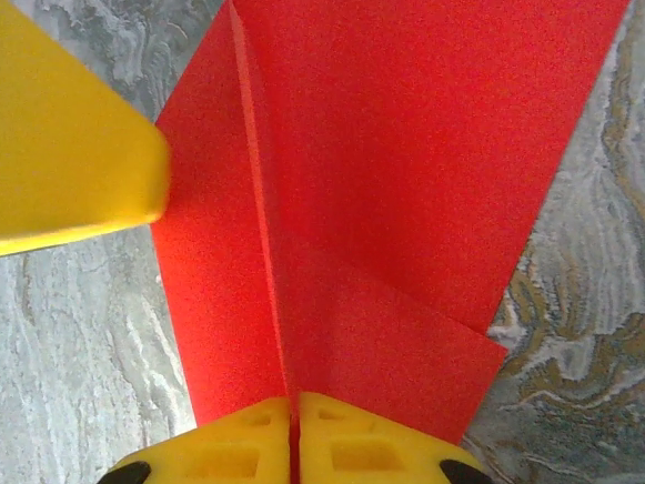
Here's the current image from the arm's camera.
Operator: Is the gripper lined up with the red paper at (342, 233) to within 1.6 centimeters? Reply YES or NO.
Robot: NO
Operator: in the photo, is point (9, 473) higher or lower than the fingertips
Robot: lower
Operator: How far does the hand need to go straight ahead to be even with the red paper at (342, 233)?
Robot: 0.027 meters
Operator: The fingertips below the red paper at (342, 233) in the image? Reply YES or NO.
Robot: YES
